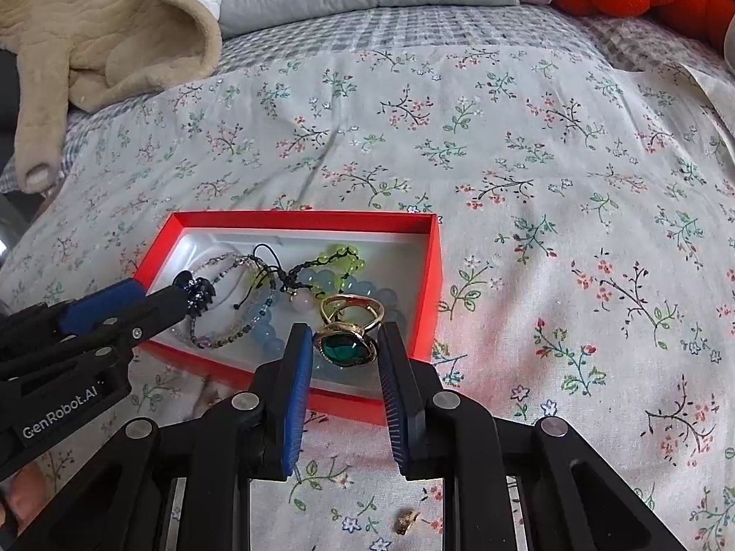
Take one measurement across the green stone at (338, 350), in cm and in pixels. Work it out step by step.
Physical span ≈ 1.6 cm
Opposite edges: (323, 352), (366, 347)
Span in the image = √((366 − 323)² + (352 − 347)²) = 43 px
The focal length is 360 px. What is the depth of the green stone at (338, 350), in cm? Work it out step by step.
Depth = focal length × physical span / span in the image = 360 × 1.6 / 43 = 13.4 cm
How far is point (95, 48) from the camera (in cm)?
66.1
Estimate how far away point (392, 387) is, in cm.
8.8
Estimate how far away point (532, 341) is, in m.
0.168
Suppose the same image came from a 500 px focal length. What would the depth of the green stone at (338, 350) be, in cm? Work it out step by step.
Depth = focal length × physical span / span in the image = 500 × 1.6 / 43 = 18.6 cm
